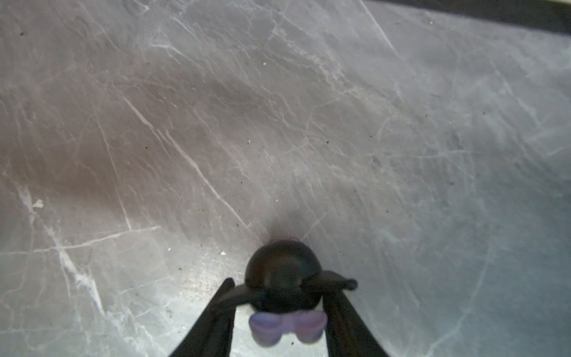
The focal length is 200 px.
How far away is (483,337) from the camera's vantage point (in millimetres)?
115

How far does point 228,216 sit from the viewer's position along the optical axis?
131 millimetres

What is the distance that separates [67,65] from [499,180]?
30.6 centimetres

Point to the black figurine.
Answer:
[278,262]

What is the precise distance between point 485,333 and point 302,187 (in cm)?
13.0

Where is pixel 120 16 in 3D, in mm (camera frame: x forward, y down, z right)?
(151, -111, -120)

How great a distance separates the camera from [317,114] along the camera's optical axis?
13.4 centimetres

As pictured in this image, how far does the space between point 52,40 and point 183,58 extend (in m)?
0.107

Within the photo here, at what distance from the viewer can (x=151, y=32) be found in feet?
0.485

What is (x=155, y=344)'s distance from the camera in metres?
0.126

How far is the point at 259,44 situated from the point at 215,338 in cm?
15.6

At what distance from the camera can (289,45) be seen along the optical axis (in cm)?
14.0

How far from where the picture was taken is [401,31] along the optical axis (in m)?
0.135

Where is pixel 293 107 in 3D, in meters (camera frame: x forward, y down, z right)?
(0.135, -0.042, 0.010)

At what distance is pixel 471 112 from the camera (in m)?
0.127
